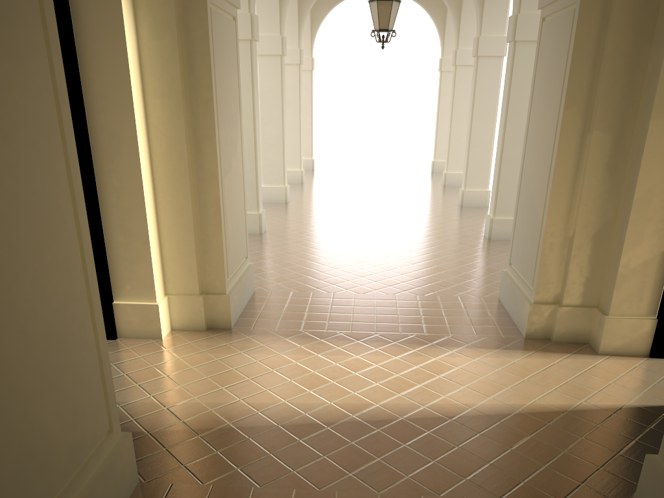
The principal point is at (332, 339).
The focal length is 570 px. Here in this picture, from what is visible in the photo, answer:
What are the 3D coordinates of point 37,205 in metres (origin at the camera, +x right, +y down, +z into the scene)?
(-1.47, -0.67, 2.83)

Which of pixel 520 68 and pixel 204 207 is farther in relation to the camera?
pixel 520 68

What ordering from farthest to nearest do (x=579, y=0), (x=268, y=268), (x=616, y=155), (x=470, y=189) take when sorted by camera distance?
(x=470, y=189) → (x=268, y=268) → (x=616, y=155) → (x=579, y=0)

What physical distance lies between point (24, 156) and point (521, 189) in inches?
239

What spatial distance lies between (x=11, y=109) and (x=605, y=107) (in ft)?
17.5

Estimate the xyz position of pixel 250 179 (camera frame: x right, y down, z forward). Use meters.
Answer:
(-1.63, -3.19, 11.34)

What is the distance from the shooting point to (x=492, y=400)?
531 cm

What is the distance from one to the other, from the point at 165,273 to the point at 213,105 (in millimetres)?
1943

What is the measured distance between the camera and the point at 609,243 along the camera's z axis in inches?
243

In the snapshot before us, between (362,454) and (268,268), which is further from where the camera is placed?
(268,268)

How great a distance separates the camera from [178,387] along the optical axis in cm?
549

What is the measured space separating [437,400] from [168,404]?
8.11ft

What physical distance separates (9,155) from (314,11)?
816 inches

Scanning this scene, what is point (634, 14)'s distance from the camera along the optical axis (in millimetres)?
5330

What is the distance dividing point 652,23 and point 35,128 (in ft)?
18.1

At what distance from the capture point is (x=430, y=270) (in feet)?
30.7

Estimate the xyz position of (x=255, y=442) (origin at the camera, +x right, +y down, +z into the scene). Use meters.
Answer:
(-0.62, 0.84, 4.62)

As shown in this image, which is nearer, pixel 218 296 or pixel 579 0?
pixel 579 0

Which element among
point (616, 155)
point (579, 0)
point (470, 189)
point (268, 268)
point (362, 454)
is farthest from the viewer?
point (470, 189)

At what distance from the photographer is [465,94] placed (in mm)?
17458

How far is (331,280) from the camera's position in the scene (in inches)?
345

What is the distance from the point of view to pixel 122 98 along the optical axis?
5618 mm

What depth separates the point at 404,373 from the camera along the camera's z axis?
19.1ft
